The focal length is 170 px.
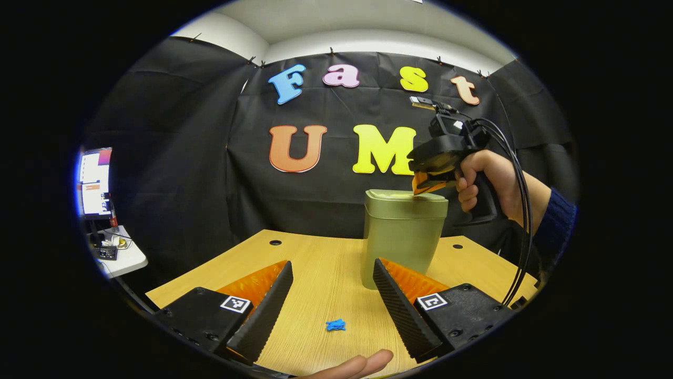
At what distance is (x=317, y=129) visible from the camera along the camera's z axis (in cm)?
79.2

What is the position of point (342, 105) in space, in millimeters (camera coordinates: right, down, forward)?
(30, -550, 795)

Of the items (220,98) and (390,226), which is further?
(220,98)

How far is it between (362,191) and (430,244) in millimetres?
500

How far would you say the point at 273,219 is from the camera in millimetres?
805

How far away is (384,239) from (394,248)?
0.118ft

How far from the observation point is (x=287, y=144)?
790 mm

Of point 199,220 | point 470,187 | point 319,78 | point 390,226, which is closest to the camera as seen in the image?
point 470,187

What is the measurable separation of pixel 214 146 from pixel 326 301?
933 mm

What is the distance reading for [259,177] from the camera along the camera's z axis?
2.560 ft

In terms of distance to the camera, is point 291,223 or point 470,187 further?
point 291,223

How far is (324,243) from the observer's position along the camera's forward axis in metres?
0.645

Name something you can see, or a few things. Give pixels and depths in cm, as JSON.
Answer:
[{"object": "square black-and-white code marker", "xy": [235, 303], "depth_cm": 6.1}]

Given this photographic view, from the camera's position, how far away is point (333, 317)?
256mm

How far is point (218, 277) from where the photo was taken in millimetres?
319

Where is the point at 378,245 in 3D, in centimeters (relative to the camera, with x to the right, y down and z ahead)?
(8.7, 12.0, 33.1)

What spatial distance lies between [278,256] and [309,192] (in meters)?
0.388

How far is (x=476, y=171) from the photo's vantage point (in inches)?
6.86
